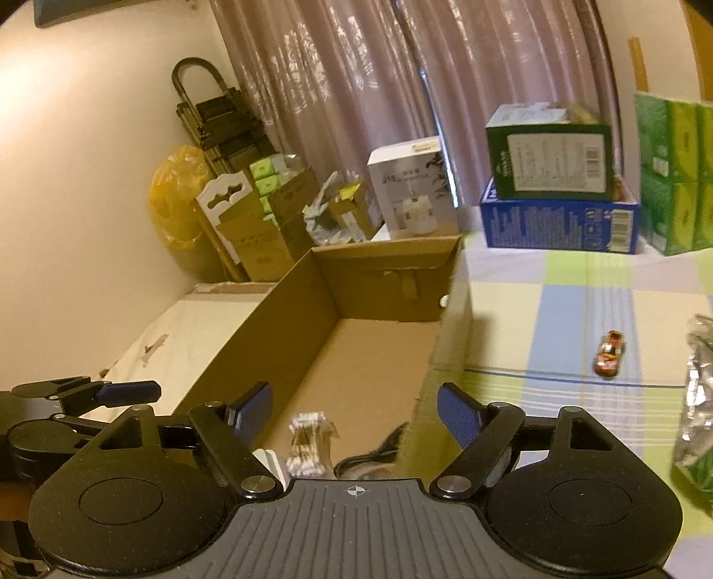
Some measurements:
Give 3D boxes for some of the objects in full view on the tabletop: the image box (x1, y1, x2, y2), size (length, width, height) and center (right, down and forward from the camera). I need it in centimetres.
red toy car: [593, 330, 624, 378]; [6.0, 3.1, 2.0]; [28.9, 7.0, 29.1] cm

